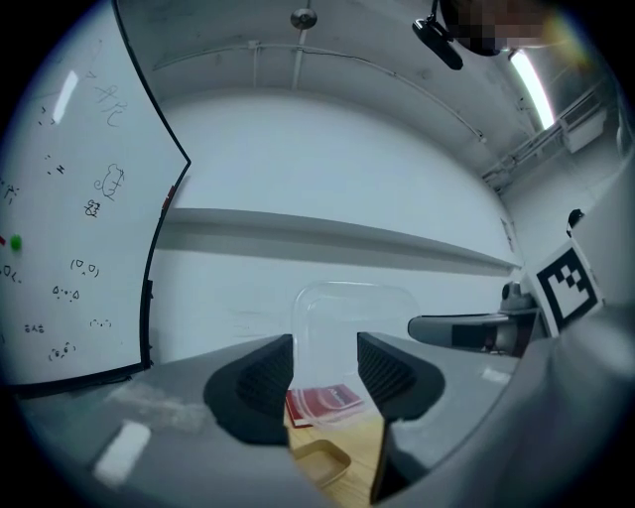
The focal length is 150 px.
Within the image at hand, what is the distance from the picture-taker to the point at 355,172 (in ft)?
2.444

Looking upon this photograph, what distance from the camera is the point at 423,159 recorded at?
1022mm

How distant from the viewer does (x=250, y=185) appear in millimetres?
587

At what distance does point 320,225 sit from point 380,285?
0.443m

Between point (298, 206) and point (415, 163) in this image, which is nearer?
point (298, 206)

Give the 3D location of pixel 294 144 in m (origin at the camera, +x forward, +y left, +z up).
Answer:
(0.715, 0.152, 0.636)

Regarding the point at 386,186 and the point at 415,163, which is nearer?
the point at 386,186

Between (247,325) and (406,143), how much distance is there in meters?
1.772

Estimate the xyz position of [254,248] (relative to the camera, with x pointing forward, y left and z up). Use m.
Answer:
(0.673, 0.317, 0.040)

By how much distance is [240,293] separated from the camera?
0.606 metres

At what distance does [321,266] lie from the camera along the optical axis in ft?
2.366

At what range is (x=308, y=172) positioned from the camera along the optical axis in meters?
0.672

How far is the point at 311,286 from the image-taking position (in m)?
0.684

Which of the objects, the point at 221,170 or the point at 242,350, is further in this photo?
the point at 221,170

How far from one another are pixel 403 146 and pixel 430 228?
2.655 feet

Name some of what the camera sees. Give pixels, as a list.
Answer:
- clear container (352, 322)
- red book (322, 402)

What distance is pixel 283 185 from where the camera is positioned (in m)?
0.621

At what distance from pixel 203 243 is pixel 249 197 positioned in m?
0.334
